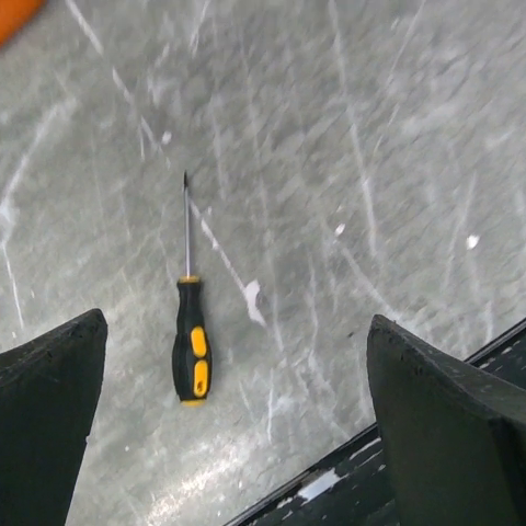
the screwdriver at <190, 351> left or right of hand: left
